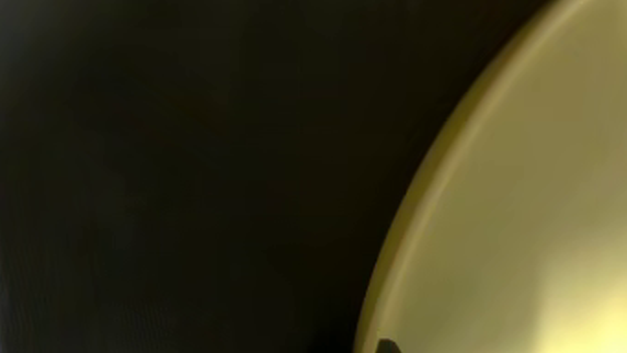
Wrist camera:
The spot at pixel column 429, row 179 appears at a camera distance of 9 centimeters.
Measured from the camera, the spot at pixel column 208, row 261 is 9 centimeters away.
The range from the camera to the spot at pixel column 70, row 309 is 8 centimeters.
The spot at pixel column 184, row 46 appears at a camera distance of 8 centimeters.
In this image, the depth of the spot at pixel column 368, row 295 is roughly 10 centimeters.
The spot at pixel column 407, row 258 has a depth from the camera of 9 centimeters.
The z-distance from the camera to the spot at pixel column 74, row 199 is 8 centimeters.
